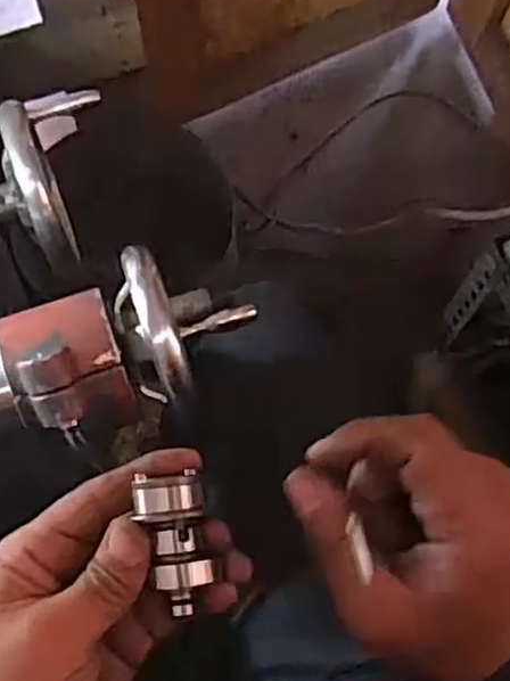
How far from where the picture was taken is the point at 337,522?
0.293 m

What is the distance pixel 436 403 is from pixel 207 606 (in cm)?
64.9

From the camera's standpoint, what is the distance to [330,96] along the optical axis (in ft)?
4.664

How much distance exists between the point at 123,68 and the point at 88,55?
4.9cm

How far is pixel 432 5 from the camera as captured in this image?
4.546ft

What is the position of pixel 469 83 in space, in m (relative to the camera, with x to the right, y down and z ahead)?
(0.360, -0.422, 1.363)

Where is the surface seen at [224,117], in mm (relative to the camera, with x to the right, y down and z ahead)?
(-53, -367, 1347)

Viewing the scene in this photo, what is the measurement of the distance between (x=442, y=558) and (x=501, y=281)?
1.619 ft

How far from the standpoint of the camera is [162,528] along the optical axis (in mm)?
291

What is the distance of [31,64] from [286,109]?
0.619 m

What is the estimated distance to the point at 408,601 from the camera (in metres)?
0.281

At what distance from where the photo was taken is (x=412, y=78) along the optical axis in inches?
55.94

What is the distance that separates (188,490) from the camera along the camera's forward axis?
0.296 m

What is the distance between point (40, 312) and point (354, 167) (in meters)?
0.915

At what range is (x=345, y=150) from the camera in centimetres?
131.1

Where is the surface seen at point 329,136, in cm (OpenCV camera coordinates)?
(12.8, -34.6, 139.0)

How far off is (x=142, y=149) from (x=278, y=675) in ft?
2.280

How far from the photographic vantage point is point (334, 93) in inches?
55.98
